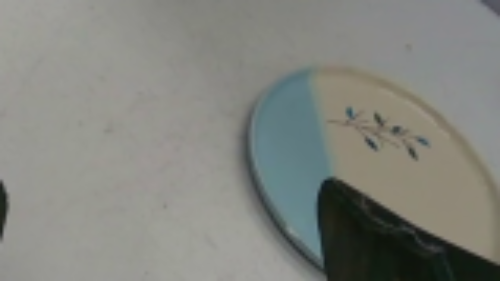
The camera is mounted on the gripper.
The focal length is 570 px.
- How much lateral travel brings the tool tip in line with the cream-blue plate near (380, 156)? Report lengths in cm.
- 15.6 centimeters to the right
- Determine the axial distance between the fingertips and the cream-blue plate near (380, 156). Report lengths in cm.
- about 17.9 centimeters
